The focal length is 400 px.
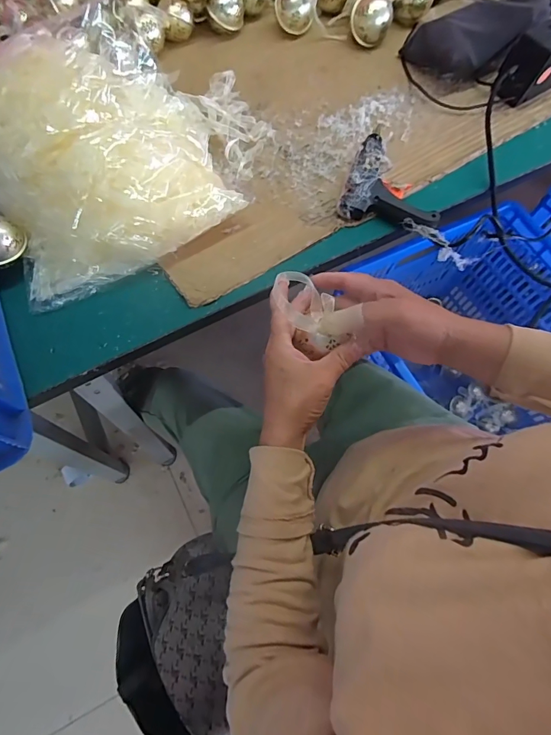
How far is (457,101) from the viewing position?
1.896ft

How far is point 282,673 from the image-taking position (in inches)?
10.53

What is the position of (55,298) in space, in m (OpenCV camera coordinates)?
(-0.246, -0.078, 0.411)

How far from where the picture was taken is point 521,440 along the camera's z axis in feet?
0.897

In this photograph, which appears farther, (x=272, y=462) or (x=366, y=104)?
(x=366, y=104)

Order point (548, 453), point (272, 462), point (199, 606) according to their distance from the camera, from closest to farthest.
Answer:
point (548, 453)
point (272, 462)
point (199, 606)

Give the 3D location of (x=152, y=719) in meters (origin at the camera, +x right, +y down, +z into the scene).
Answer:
(-0.153, 0.416, 0.480)

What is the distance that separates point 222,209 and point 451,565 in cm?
37.3

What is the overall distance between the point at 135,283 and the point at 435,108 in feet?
1.557

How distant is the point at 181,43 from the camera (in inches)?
23.18

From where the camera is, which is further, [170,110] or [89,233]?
[170,110]

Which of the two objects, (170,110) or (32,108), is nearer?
(32,108)

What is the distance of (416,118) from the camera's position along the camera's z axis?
1.842ft

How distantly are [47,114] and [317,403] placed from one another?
1.287 ft

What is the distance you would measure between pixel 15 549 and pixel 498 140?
1.371m

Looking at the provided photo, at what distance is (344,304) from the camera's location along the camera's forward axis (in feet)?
1.332

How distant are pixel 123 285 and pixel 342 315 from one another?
24.2cm

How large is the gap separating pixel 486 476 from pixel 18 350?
42.9 cm

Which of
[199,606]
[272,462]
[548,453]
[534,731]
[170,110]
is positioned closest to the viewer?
[534,731]

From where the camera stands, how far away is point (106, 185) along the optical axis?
38.0 centimetres

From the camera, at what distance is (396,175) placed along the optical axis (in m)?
0.519

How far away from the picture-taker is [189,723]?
0.439m

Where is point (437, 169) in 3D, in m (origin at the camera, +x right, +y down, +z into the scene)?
(0.196, -0.254, 0.534)
